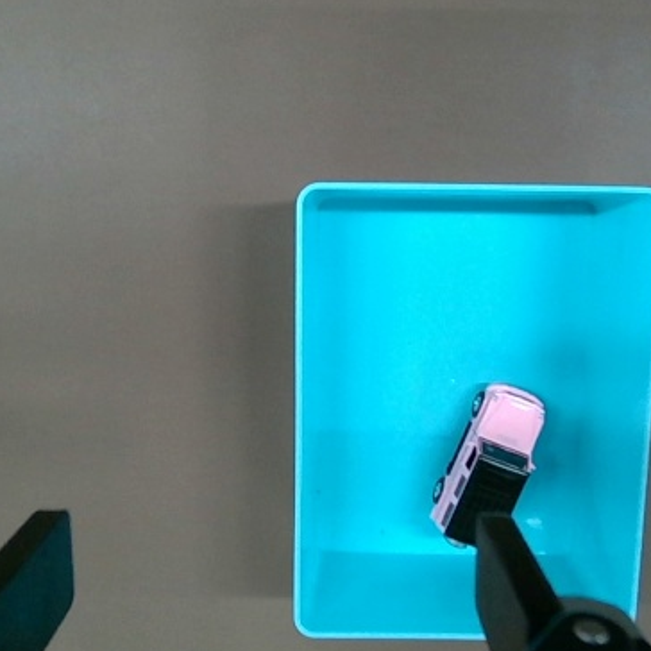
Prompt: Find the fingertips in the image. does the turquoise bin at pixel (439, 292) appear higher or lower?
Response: The turquoise bin at pixel (439, 292) is higher in the image.

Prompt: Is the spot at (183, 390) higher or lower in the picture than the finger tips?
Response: In the picture, the spot at (183, 390) appears higher than the finger tips.

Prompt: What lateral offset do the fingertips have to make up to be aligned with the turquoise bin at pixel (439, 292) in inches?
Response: The lateral move that lines the hand up with the turquoise bin at pixel (439, 292) is 4.2 inches right.

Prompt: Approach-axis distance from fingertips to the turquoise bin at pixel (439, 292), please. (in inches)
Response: Measured along the approach axis, the fingertips are short of the turquoise bin at pixel (439, 292) by 15.6 inches.

